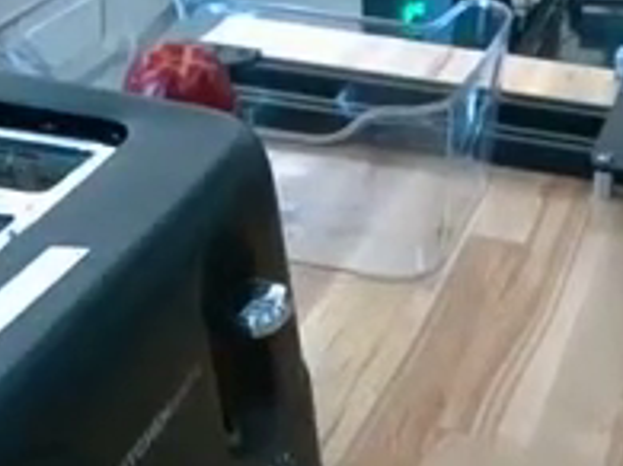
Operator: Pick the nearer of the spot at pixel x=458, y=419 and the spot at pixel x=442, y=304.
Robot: the spot at pixel x=458, y=419
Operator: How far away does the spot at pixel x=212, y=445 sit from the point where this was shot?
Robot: about 33.9 cm
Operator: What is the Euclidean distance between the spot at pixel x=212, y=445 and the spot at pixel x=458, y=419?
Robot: about 17.3 cm
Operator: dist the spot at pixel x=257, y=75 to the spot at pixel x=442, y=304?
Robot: about 29.1 cm
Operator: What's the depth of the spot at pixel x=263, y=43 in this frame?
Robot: about 83.5 cm
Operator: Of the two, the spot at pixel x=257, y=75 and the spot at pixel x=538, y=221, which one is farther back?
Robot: the spot at pixel x=257, y=75
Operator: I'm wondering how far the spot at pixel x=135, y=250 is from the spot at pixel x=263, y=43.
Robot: about 54.7 cm
